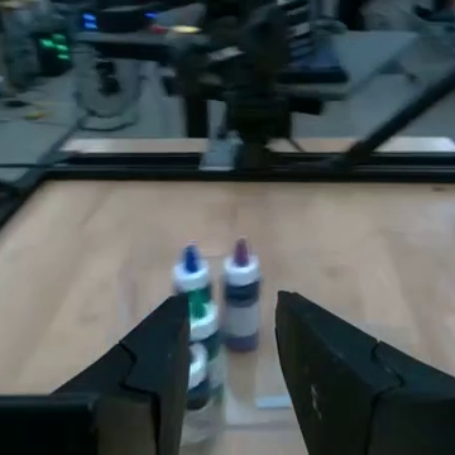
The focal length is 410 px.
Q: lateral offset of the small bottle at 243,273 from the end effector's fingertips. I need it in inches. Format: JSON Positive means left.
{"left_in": -1.2}

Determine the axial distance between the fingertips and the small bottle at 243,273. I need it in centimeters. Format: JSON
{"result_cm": 20.5}

